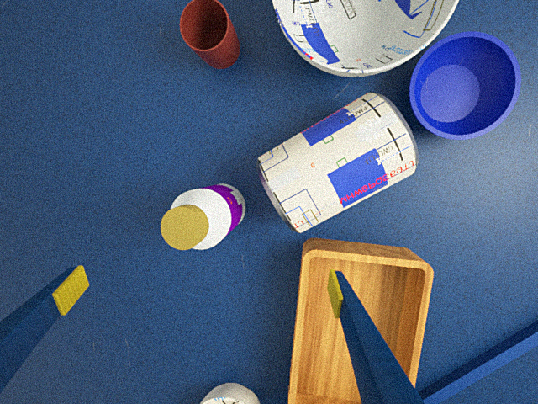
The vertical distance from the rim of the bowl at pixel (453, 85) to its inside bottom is 23mm.
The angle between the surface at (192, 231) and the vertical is 90°.
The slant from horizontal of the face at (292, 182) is 8°.
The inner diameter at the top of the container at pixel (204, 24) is 38mm.
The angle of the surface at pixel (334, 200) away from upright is 53°.
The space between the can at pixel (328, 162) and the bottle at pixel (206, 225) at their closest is 34mm.
